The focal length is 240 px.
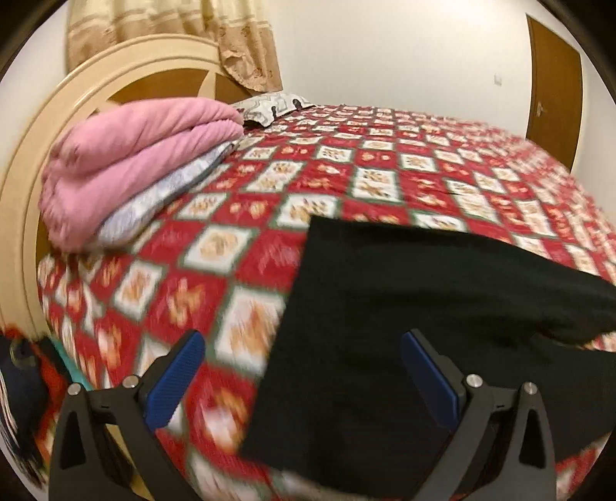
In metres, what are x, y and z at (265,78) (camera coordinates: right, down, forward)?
(-0.227, -1.167, 1.139)

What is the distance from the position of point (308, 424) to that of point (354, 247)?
0.180 m

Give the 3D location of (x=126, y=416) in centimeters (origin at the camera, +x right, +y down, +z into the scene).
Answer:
(-5.4, 4.7, 4.6)

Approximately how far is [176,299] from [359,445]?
24.2 centimetres

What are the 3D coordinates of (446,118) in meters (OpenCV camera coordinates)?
(0.818, -0.819, 0.961)

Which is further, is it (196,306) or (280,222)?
(280,222)

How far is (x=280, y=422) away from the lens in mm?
148

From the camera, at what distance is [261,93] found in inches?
46.61

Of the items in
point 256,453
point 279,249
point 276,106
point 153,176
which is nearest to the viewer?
point 256,453

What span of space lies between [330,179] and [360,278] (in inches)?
9.92

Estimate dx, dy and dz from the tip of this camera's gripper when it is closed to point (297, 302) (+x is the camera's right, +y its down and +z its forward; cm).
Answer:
(-0.4, 0.2, 8.7)

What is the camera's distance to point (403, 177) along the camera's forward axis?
1.315 feet

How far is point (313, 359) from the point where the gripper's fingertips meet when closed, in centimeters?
6.5

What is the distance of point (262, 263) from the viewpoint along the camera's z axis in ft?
0.884

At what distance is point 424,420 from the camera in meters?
0.132

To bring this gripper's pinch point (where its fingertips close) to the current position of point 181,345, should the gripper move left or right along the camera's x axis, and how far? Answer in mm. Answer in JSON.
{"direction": "left", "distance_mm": 54}

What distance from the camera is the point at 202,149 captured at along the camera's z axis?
476mm

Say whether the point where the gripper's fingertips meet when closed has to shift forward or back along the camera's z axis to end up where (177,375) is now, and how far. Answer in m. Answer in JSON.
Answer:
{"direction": "back", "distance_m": 0.050}

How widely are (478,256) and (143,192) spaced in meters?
0.540

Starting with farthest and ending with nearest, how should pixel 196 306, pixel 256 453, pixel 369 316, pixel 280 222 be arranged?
pixel 280 222
pixel 196 306
pixel 369 316
pixel 256 453

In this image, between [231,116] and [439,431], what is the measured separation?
761 millimetres

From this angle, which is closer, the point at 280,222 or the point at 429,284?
the point at 429,284

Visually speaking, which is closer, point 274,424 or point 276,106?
point 274,424

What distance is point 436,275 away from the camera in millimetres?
209

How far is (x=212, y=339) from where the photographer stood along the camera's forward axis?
0.213 meters

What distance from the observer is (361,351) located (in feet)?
0.573

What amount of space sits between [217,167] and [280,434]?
0.577 meters
